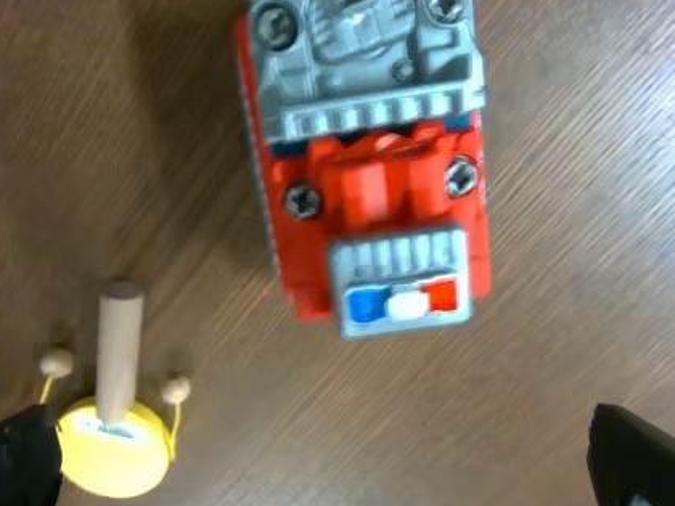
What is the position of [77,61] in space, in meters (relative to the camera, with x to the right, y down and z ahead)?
(-0.091, -0.067, 0.176)

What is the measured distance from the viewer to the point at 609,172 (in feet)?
0.636

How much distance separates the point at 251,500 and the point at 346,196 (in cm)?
17.5

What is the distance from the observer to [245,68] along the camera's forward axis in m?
0.144

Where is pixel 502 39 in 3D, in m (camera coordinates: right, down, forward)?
(0.056, -0.073, 0.178)

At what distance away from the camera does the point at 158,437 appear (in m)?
0.213

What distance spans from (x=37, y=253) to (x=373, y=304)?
148mm

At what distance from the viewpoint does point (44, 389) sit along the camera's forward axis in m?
0.216

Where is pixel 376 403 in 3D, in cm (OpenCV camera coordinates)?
(1.6, 6.4, 22.2)

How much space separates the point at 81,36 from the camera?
6.81 inches

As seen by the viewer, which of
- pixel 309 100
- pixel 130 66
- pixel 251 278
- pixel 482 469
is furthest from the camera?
pixel 482 469

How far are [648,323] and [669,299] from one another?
1.2cm

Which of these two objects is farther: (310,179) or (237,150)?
(237,150)

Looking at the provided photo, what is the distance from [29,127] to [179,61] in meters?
0.061

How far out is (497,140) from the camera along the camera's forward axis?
7.44 inches

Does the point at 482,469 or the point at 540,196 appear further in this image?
the point at 482,469

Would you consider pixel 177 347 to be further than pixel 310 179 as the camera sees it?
Yes

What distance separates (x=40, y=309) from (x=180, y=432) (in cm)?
7.9

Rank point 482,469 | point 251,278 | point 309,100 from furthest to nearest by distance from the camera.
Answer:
point 482,469
point 251,278
point 309,100

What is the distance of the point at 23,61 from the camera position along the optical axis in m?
0.175

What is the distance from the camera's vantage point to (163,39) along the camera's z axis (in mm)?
174

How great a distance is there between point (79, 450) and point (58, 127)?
5.22 inches

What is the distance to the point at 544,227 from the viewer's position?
200mm
